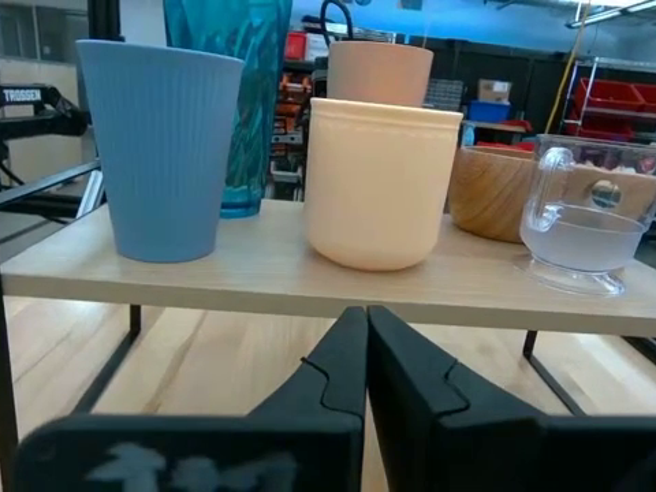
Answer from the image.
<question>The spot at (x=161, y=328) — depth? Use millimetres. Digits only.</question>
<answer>444</answer>
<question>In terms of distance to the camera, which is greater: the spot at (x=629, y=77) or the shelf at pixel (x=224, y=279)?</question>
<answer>spot at (x=629, y=77)</answer>
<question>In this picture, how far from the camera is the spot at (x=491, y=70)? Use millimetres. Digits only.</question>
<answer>4591</answer>
